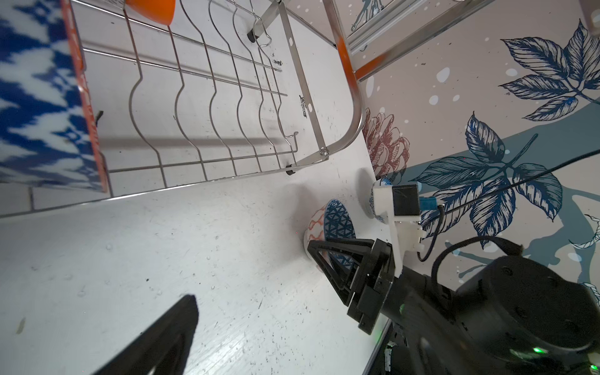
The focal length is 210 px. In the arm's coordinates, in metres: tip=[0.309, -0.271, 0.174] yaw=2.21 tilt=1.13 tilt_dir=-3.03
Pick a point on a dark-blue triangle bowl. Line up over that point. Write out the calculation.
Dark-blue triangle bowl: pixel (337, 223)
Where the gripper would land: (167, 297)
Gap right in the image ~ 0.183 m
Gap up in the image ~ 0.084 m
Image right, in the arm's axes = (cos(yaw), sin(yaw)) = (cos(2.21), sin(2.21)) = (-0.597, 0.803)
Image up, in the arm's axes = (-sin(yaw), cos(yaw)) = (-0.803, -0.597)
Move = gap right * image right + gap up * image up = 0.183 * (-0.597, 0.803) + 0.084 * (-0.803, -0.597) = (-0.177, 0.097) m
New position = tip + move = (0.309, -0.271) + (-0.177, 0.097) = (0.132, -0.174) m
Length of the move = sqrt((-0.177)**2 + 0.097**2) = 0.202 m
Already lined up (within 0.02 m)? 0.202 >= 0.02, so no
